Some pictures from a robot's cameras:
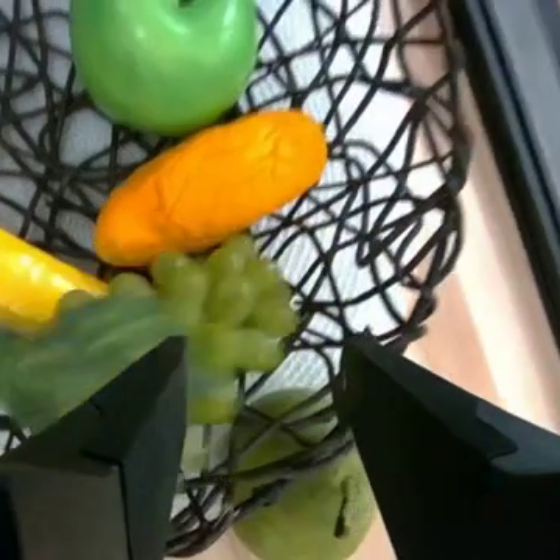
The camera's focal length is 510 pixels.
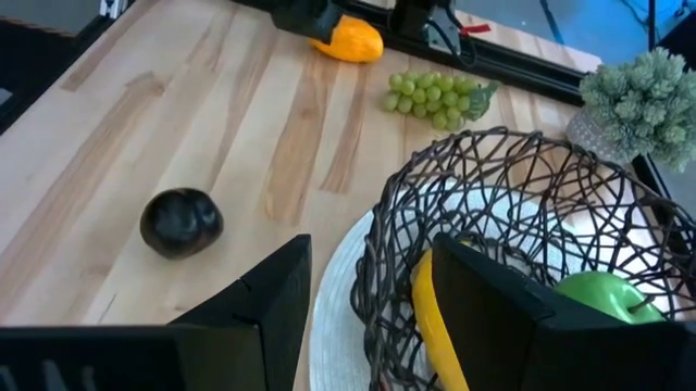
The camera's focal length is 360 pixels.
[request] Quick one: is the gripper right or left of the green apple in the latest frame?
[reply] left
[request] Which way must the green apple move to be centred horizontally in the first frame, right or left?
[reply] right
